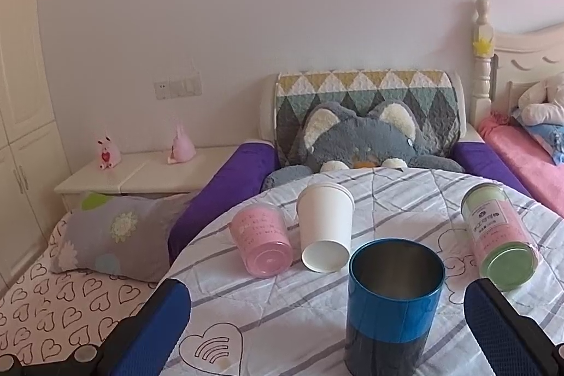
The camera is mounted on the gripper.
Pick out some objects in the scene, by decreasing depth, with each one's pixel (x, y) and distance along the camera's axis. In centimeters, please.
1. pink figurine: [110, 155], 138.7 cm
2. pink figurine: [183, 150], 132.8 cm
3. white nightstand: [146, 174], 128.1 cm
4. gray plush toy: [333, 136], 105.8 cm
5. gray pillow: [124, 236], 97.1 cm
6. white paper cup: [325, 210], 38.2 cm
7. pink cup: [259, 231], 35.6 cm

